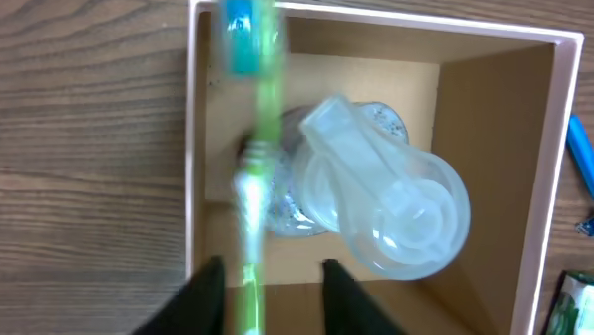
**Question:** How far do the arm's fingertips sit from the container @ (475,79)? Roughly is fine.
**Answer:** About 20 cm

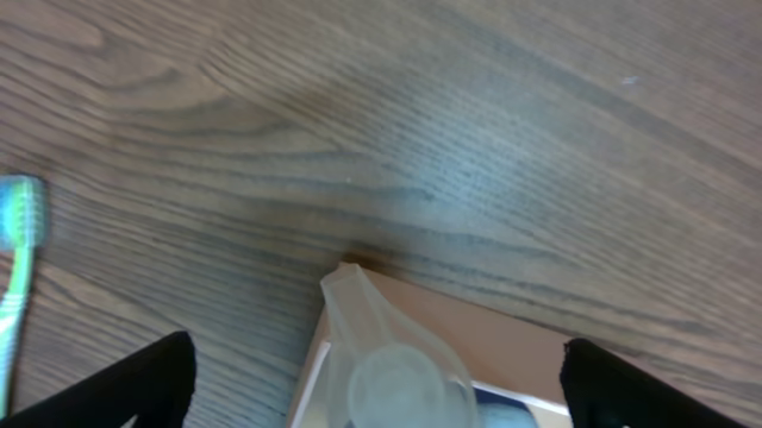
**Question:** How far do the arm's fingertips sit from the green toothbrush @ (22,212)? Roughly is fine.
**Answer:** About 20 cm

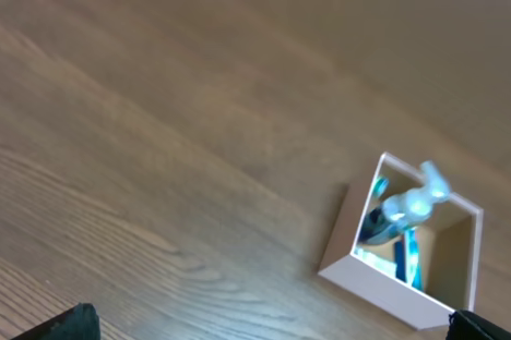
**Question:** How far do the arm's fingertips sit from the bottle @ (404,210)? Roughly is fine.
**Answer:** About 43 cm

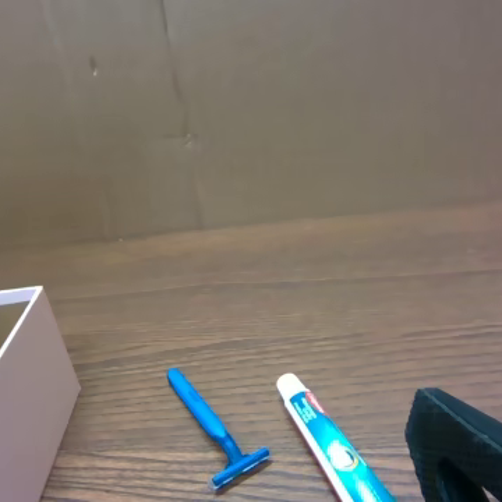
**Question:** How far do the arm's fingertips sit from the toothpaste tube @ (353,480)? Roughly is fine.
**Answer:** About 20 cm

